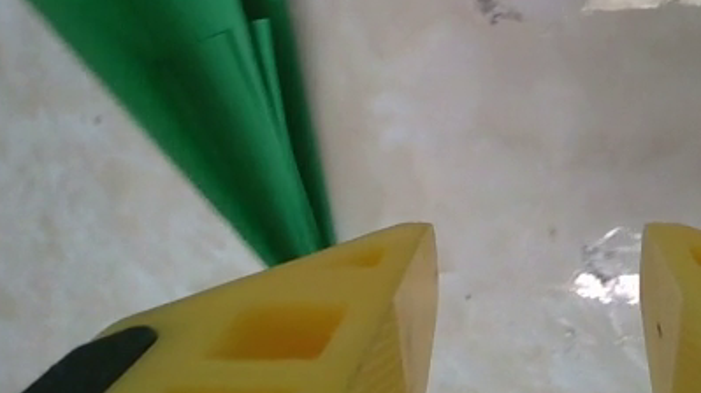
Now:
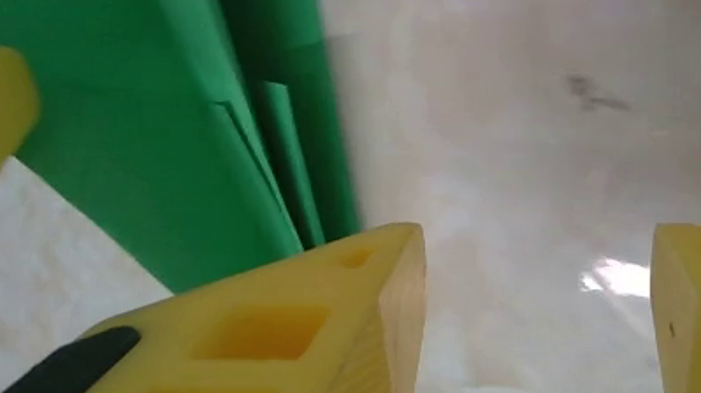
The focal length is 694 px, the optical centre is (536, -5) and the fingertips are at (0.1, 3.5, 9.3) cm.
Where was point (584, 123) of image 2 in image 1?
[490, 36]
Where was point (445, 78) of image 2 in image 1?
[382, 12]
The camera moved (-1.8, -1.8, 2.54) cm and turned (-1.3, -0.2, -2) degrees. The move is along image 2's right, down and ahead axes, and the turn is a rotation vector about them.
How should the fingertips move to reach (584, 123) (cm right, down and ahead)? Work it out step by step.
Same point in image 1: (490, 36)
Lens distortion: small
Without the rotation = (490, 36) rotated by (1.3, 0.2, 2) degrees = (491, 19)
Disparity in y = 19 - 123 = -104 px
Pixels from centre = 19 - (-5) = 24 px
Depth = (focal length * move down - pixels from centre * move ahead) / disparity = (694 * (-1.8) - 24 * 2.54) / (-104) = (-1249.2 - 60.96) / (-104) = -1310.16 / (-104) = 12.6 cm
Right of the camera = (x - centre x) * depth / focal length = (584 - 536) * 12.6 / 694 = 0.9 cm
Down from the camera = (y - centre y) * depth / focal length = (123 - (-5)) * 12.6 / 694 = 2.3 cm
From the fingertips = (right, down, depth) - fingertips = (0.9, 2.3, 12.6) - (0.1, 3.5, 9.3) = (0.8, -1.2, 3.3) cm
Between the fingers? no
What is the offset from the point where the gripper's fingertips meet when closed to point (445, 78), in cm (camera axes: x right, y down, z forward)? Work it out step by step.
Same point in image 1: (382, 12)
Lens distortion: small
Without the rotation = (382, 12) rotated by (1.3, 0.2, 2) degrees = (384, -9)
Disparity in y = -9 - 78 = -87 px
Pixels from centre = -9 - (-5) = -4 px
Depth = (focal length * move down - pixels from centre * move ahead) / disparity = (694 * (-1.8) - (-4) * 2.54) / (-87) = (-1249.2 - (-10.16)) / (-87) = -1239.04 / (-87) = 14.2 cm
Right of the camera = (x - centre x) * depth / focal length = (445 - 536) * 14.2 / 694 = -1.9 cm
Down from the camera = (y - centre y) * depth / focal length = (78 - (-5)) * 14.2 / 694 = 1.7 cm
From the fingertips = (right, down, depth) - fingertips = (-1.9, 1.7, 14.2) - (0.1, 3.5, 9.3) = (-2.0, -1.8, 4.9) cm
Between the fingers? no
